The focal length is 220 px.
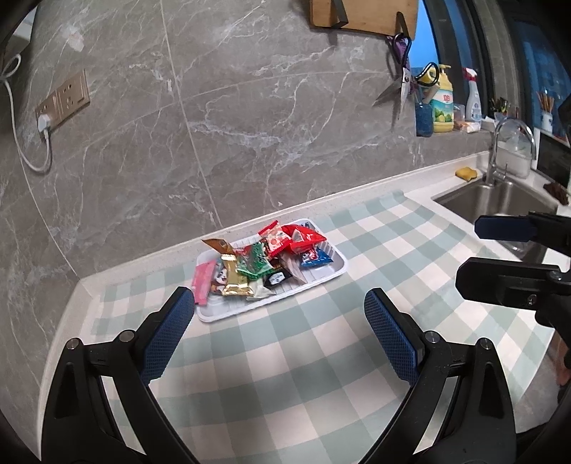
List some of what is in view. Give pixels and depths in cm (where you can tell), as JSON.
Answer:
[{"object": "checked cloth", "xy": [322, 357], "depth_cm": 27.1}, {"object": "worktop", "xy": [356, 190], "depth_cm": 55.4}, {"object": "sink", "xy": [499, 199]}]

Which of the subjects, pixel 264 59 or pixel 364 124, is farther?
pixel 364 124

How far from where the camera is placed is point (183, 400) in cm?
22.9

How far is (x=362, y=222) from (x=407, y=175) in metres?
0.24

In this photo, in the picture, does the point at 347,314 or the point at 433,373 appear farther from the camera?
the point at 347,314

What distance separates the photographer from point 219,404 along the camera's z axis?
22.6cm

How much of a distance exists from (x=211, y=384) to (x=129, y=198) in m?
0.40

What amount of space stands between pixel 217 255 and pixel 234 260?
0.12 m

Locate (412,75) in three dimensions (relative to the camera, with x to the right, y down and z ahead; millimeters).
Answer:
(351, -404, 397)

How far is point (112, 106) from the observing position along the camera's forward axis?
0.30 m

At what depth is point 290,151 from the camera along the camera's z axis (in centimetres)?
46.7

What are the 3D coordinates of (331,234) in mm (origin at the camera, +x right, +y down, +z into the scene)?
(121, 14, 505)

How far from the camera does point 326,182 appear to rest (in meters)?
0.53

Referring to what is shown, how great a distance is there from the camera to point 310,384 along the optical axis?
9.41 inches

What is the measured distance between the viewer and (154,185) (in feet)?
1.34

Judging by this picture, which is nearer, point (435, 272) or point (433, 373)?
point (433, 373)

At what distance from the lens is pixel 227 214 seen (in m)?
0.49

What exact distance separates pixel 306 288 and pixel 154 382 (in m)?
0.32
